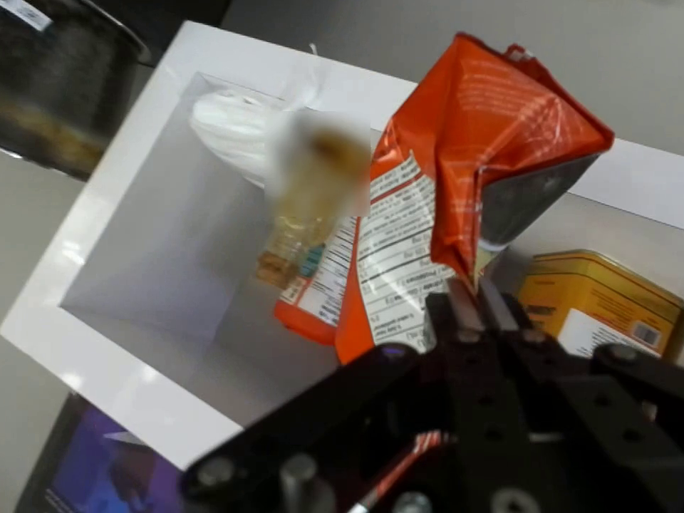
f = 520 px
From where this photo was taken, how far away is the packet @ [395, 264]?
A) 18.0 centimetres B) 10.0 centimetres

A) 18.0 centimetres

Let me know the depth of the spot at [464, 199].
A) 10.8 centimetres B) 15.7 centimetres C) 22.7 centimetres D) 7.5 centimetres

B) 15.7 centimetres

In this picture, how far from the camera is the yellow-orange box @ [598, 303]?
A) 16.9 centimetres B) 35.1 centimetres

B) 35.1 centimetres

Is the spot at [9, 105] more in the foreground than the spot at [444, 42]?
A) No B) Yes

B) Yes

